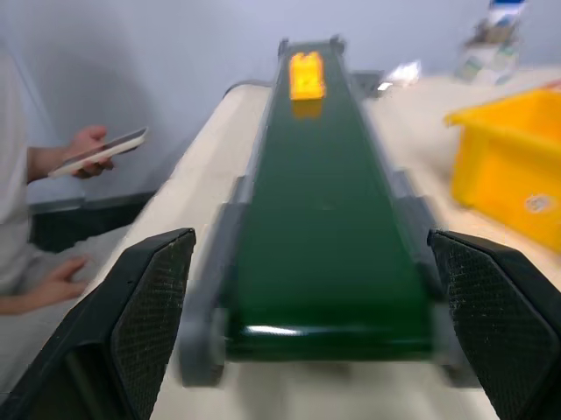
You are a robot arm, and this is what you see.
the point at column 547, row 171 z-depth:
20.9 cm.
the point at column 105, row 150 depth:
65.3 cm.
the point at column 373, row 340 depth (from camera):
10.5 cm.
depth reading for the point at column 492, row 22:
54.1 cm.
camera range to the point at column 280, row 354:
11.3 cm.
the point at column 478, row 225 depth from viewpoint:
25.8 cm.
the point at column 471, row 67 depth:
57.1 cm.
